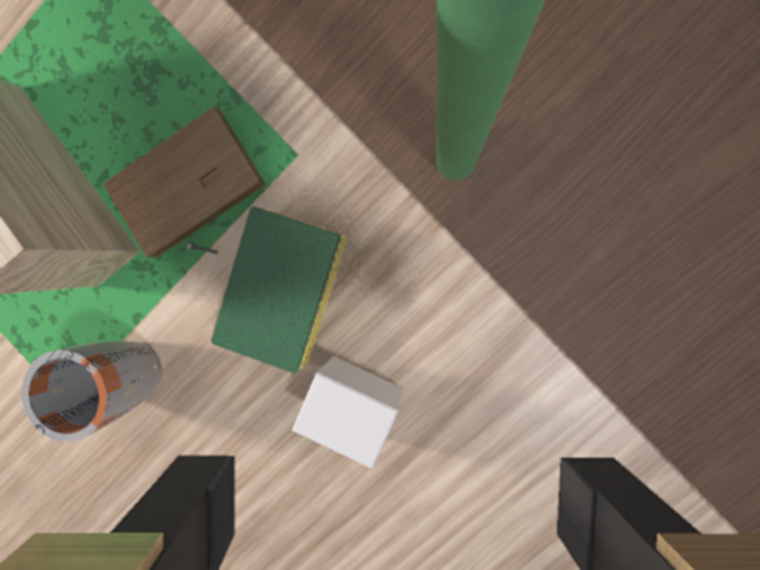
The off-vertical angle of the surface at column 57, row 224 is 0 deg.
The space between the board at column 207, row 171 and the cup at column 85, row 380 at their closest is 6 centimetres.
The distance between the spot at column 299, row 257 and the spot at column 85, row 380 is 18 centimetres.
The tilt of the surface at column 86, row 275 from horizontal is 90 deg.
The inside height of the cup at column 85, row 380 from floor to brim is 7 centimetres.
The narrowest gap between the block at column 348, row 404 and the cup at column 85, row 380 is 11 centimetres.
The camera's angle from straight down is 7 deg.
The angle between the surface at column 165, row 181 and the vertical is 90 deg.
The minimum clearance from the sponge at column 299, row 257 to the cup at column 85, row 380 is 5 centimetres.
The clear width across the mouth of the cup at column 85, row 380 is 5 centimetres.
